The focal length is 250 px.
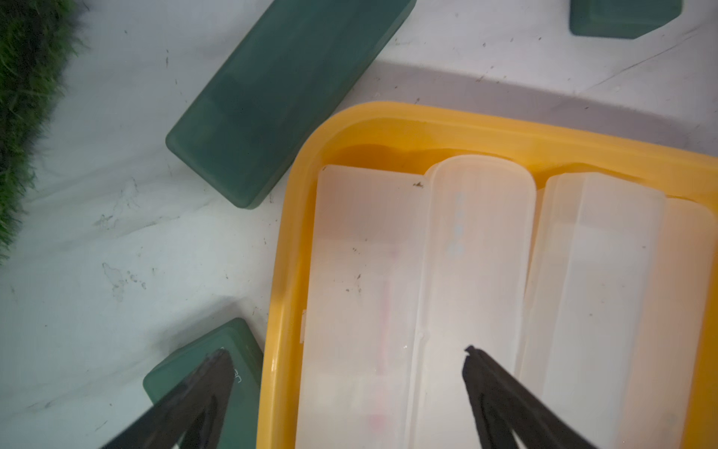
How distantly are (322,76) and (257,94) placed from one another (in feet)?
0.147

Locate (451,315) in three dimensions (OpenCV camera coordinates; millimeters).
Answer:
(61, 55, 157)

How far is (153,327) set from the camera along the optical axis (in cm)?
19.4

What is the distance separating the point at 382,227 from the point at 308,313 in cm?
6.3

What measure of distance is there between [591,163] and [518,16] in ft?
0.433

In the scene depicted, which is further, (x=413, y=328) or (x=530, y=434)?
(x=413, y=328)

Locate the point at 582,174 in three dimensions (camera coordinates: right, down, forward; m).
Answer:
(0.146, -0.028, 0.160)

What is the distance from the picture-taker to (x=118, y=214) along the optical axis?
7.37 inches

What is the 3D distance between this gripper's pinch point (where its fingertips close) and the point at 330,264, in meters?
0.058

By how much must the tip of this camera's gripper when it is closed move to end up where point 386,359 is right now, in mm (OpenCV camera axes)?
(20, 28, 57)

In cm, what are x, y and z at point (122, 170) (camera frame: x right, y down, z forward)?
(-17.0, -3.5, 18.6)

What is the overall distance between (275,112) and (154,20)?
0.113 metres

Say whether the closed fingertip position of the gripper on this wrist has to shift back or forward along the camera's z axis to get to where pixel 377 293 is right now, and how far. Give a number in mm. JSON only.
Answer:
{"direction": "forward", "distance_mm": 54}

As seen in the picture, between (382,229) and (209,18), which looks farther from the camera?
(209,18)

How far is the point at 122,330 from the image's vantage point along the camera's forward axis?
0.192m

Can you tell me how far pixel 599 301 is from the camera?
16.3 centimetres

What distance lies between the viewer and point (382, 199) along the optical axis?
145mm

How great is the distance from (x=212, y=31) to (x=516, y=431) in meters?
0.265

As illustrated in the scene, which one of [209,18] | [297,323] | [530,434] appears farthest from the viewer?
[209,18]

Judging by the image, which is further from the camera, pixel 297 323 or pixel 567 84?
pixel 567 84

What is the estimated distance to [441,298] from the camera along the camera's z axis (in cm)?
15.5

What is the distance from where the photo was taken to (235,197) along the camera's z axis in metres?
0.170

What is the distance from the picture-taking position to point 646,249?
0.164 m

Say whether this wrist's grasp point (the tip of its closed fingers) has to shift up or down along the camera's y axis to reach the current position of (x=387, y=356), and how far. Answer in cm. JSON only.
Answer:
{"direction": "down", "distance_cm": 2.6}

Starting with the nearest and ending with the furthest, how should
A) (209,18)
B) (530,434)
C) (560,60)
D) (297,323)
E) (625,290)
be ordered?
(530,434)
(297,323)
(625,290)
(209,18)
(560,60)

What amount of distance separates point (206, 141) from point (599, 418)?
0.312m

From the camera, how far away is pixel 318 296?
14.5cm
